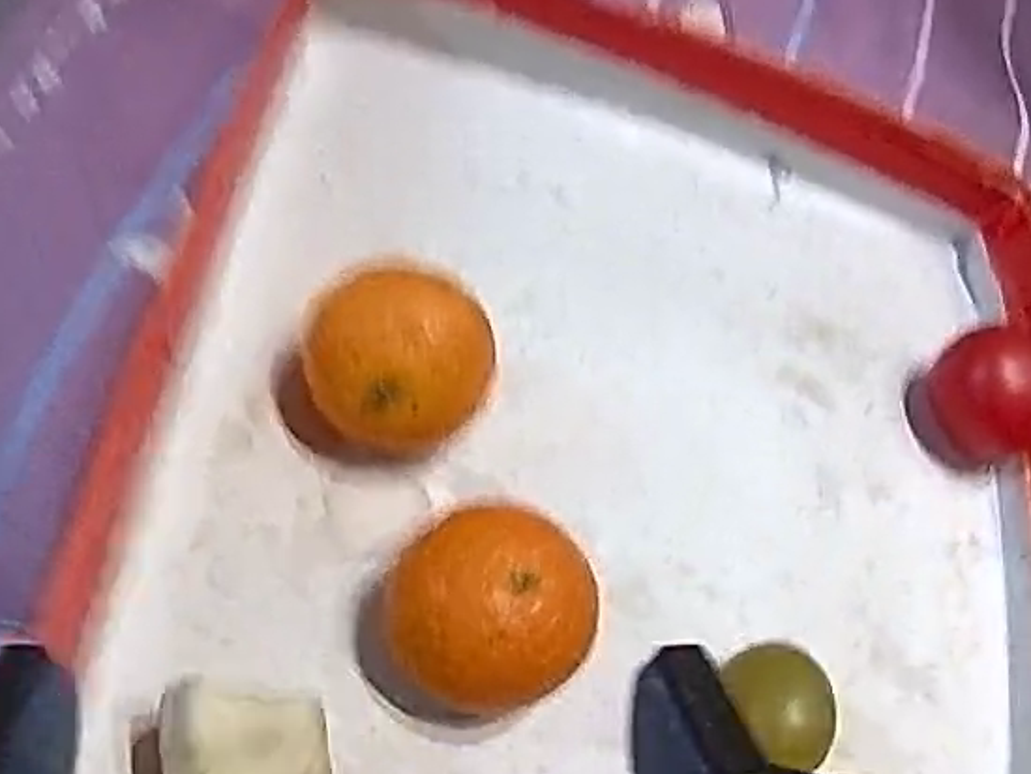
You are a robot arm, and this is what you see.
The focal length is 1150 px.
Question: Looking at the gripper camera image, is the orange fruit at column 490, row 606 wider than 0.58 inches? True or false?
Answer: True.

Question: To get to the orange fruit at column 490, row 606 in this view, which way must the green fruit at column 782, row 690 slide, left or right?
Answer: Left.

